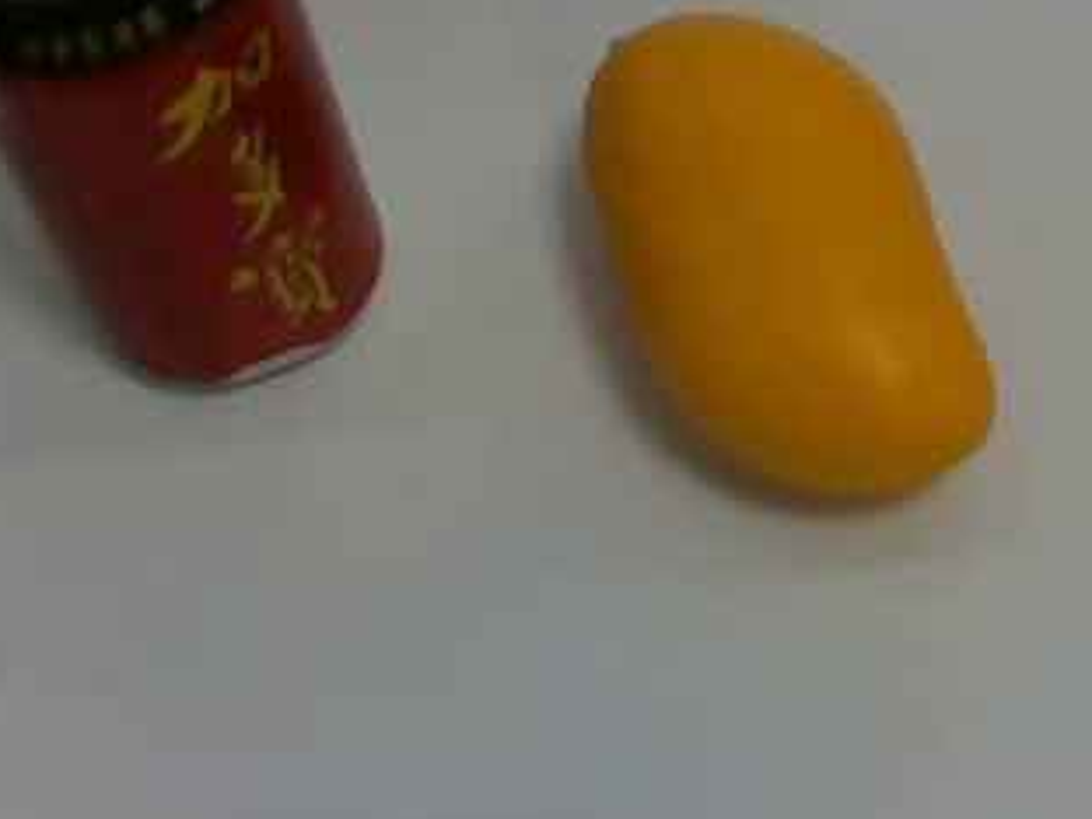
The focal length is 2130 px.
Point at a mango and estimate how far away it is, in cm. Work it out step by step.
Location: (789, 253)
Edge pixels: (632, 315), (928, 205)
Apparent size = √((928 - 632)² + (315 - 205)²) = 316 px
True size ≈ 6.2 cm
Depth = focal length · true size / apparent size = 2130 · 6.2 / 316 = 41.8 cm
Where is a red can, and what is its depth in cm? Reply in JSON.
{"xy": [152, 75], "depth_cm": 38.0}
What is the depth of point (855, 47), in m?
0.510
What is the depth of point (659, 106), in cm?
42.2
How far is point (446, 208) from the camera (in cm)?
48.0
